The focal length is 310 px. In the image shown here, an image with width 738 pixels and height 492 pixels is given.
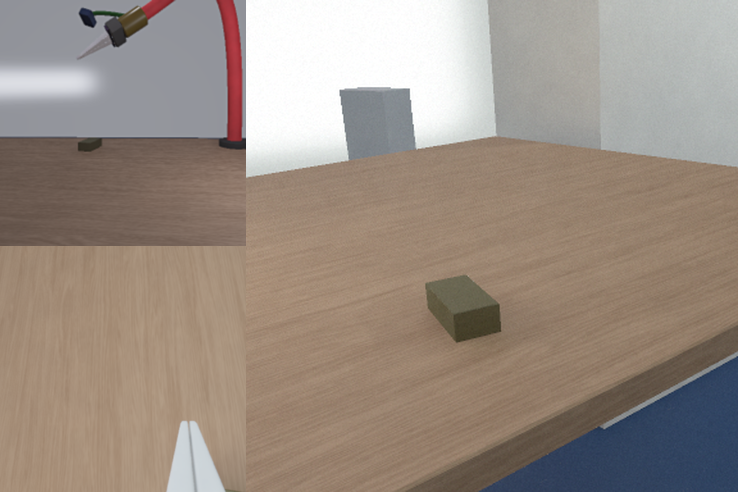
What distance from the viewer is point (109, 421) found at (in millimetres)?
466

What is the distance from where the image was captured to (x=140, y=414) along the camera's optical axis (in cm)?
44.6

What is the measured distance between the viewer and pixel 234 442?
1.224 feet

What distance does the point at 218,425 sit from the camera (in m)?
0.389

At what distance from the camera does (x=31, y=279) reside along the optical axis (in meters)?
0.670

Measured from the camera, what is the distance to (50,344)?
57.8 centimetres

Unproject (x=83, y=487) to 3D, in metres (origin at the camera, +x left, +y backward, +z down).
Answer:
(0.054, -0.450, 0.165)

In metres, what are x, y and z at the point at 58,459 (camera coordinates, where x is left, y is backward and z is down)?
(0.095, -0.486, 0.135)

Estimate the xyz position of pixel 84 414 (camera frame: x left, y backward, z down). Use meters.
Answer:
(0.059, -0.492, 0.069)

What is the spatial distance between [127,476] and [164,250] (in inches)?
14.45

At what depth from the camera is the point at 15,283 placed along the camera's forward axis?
692 millimetres

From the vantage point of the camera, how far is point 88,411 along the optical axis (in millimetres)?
490

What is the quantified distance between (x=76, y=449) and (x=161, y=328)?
0.221 metres

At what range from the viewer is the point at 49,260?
66.6 centimetres
